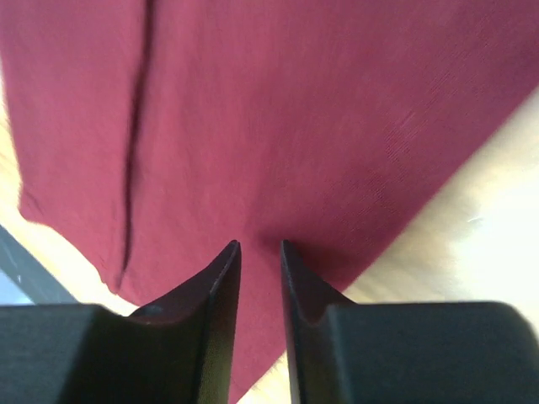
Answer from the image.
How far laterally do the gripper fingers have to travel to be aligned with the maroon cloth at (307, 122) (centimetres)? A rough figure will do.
For the maroon cloth at (307, 122): 2 centimetres right.

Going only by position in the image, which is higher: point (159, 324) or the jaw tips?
In the image, the jaw tips appear higher than point (159, 324).

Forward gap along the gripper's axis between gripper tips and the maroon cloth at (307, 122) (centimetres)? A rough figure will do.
Approx. 2 centimetres.

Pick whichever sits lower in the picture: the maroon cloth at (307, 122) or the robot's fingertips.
The robot's fingertips are lower in the picture.

